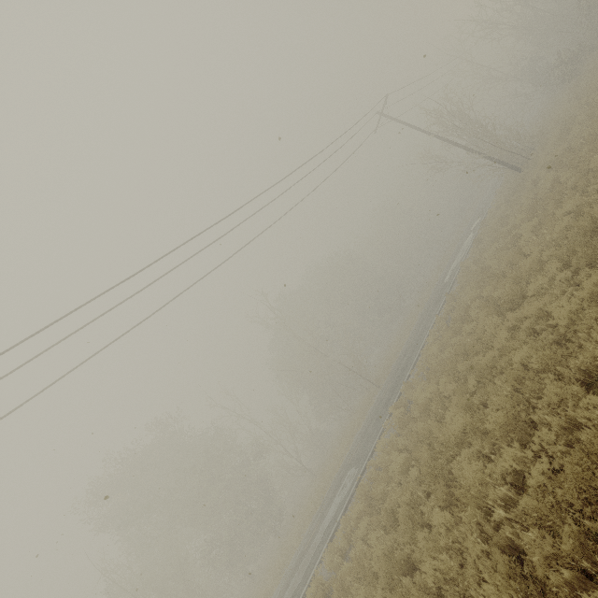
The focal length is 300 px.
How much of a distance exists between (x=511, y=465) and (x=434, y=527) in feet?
8.69

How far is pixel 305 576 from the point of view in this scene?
13.1 m

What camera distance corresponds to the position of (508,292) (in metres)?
9.16

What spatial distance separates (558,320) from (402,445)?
25.6 feet

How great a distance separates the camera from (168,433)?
33312 millimetres

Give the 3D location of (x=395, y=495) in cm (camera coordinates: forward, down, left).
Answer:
(870, 573, -281)

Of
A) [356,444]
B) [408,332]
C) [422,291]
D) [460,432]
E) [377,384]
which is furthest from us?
[422,291]

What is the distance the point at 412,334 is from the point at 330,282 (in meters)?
23.2

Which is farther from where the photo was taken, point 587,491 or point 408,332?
point 408,332

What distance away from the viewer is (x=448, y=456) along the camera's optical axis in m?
7.52

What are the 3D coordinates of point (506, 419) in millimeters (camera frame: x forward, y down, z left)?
(5684, 2282, -3952)

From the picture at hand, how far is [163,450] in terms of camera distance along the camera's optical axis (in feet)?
105

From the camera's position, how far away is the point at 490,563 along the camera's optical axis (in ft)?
14.6

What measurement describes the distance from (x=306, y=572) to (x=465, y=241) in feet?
94.3

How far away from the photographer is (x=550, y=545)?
3.72 m

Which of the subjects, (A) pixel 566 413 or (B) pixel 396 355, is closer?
(A) pixel 566 413

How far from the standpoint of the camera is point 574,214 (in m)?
9.16

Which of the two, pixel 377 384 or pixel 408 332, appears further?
pixel 408 332

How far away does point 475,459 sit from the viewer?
21.1 feet

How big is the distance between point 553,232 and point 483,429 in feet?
21.3

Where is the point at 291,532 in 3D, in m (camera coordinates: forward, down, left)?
(25.05, 19.53, 0.67)

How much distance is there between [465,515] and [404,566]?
95.2 inches

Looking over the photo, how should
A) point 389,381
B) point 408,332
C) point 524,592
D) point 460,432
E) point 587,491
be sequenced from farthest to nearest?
point 408,332 → point 389,381 → point 460,432 → point 524,592 → point 587,491
